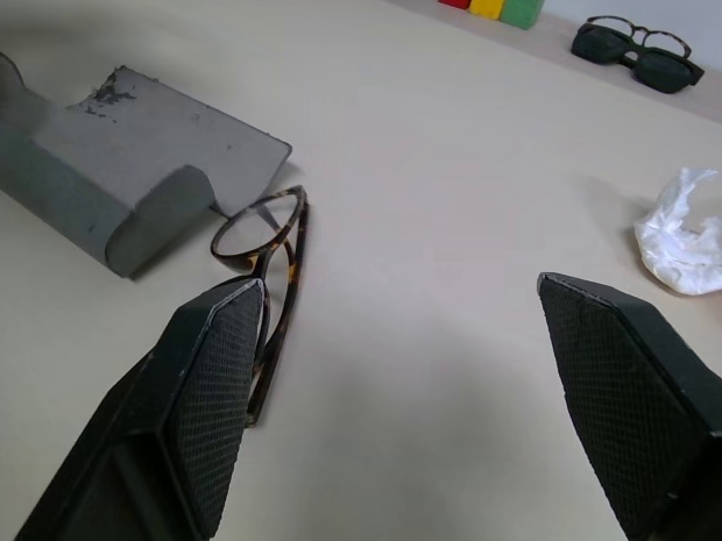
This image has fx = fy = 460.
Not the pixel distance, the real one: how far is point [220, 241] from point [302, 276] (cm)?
4.5
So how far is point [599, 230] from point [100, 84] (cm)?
34.2
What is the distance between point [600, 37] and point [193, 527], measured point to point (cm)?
62.5
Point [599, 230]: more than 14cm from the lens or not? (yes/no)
yes
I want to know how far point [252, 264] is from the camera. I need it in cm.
21.4
